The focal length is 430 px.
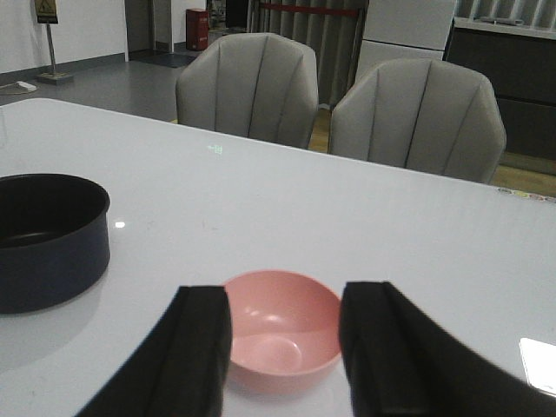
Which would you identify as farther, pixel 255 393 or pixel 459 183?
pixel 459 183

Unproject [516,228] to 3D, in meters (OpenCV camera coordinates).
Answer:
(0.395, 0.050, 0.708)

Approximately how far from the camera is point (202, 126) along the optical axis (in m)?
1.44

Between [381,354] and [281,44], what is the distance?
1414mm

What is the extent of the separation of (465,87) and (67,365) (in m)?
1.19

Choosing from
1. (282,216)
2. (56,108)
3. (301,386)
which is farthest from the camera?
(56,108)

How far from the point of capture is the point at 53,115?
0.99 metres

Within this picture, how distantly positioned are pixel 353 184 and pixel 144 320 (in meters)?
0.48

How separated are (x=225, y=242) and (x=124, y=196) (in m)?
0.20

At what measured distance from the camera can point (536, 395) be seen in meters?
0.07

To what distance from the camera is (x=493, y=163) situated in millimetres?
1130

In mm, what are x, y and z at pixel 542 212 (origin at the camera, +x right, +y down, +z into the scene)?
(479, 25, 775)

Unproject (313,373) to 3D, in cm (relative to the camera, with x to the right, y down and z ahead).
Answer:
(3.0, 13.8, 34.1)

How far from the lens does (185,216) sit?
0.64 meters

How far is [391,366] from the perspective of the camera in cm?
8.1

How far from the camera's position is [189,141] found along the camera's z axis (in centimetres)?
92.9

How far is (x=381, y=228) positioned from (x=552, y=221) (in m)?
0.32

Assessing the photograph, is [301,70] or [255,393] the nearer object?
[255,393]

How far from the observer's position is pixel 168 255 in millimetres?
549

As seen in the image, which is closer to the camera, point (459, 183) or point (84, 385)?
point (84, 385)

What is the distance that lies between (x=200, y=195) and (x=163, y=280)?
230mm

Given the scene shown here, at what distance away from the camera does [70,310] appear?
17.64 inches

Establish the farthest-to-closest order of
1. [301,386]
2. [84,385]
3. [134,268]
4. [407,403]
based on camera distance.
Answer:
[134,268]
[84,385]
[301,386]
[407,403]
